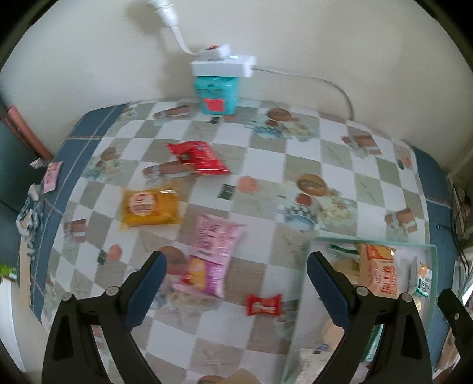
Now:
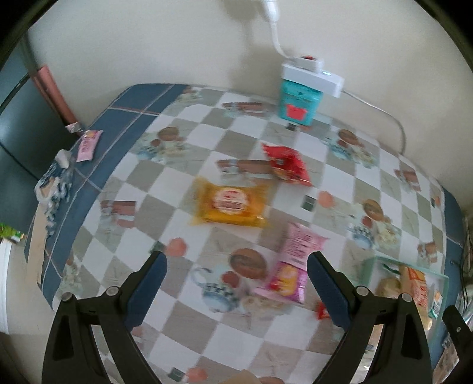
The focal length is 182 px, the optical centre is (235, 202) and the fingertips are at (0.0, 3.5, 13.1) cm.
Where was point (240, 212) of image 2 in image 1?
[150, 212]
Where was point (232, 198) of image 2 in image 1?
[142, 200]
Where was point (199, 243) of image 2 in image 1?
[130, 247]
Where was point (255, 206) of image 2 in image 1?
[164, 204]
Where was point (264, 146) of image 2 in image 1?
[170, 145]
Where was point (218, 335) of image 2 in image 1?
[155, 331]
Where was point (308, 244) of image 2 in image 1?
[215, 234]
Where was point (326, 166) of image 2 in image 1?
[249, 150]
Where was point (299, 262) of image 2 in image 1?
[206, 254]
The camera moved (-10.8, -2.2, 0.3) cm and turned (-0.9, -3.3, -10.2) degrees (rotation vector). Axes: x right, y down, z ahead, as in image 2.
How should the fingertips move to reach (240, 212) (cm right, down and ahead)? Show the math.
Match in image 1: (150, 212)
Lens distortion: too large to triangulate
Depth ≈ 22.9 cm
Right of the camera = (x - centre x) × depth / focal length = (240 - 235) × 22.9 / 182 = 0.6 cm
Down from the camera = (y - centre y) × depth / focal length = (212 - 202) × 22.9 / 182 = 1.3 cm
Offset = (right, down, depth) - fingertips = (0.6, 1.3, 22.9) - (0.0, 3.5, 13.1) = (0.6, -2.2, 9.8) cm
Between the fingers? no
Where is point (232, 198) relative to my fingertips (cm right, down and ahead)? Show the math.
Match in image 1: (142, 200)
Lens distortion: too large to triangulate
Depth ≈ 22.9 cm
Right of the camera = (x - centre x) × depth / focal length = (232 - 235) × 22.9 / 182 = -0.4 cm
Down from the camera = (y - centre y) × depth / focal length = (198 - 202) × 22.9 / 182 = -0.5 cm
Offset = (right, down, depth) - fingertips = (-0.4, -0.5, 22.9) - (0.0, 3.5, 13.1) = (-0.4, -4.0, 9.8) cm
Between the fingers? no
